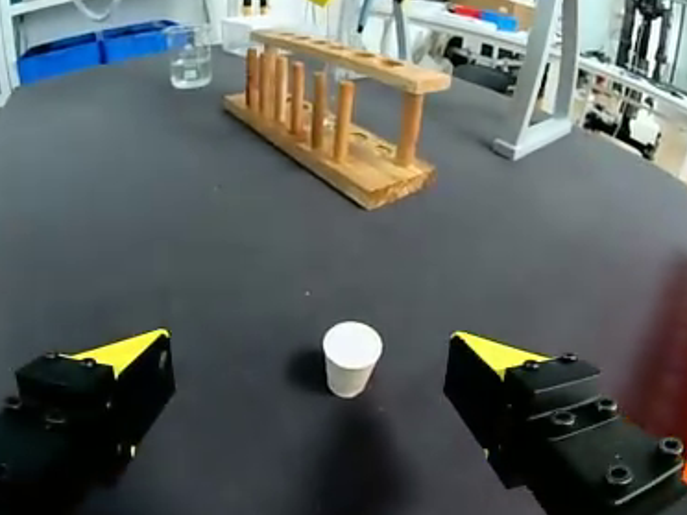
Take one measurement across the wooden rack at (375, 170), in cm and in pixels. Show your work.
True size ≈ 9.8 cm
Opposite edges: (318, 176), (354, 51)
Apparent size = √((354 − 318)² + (176 − 51)²) = 130 px
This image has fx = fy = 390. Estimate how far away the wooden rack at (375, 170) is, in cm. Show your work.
Distance = focal length × true size ÷ apparent size = 390 × 9.8 ÷ 130 = 29.4 cm
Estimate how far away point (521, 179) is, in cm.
30.0
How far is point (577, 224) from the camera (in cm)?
24.3
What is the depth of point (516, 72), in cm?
311.3
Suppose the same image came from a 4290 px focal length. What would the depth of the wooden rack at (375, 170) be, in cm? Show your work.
Distance = focal length × true size ÷ apparent size = 4290 × 9.8 ÷ 130 = 323.4 cm
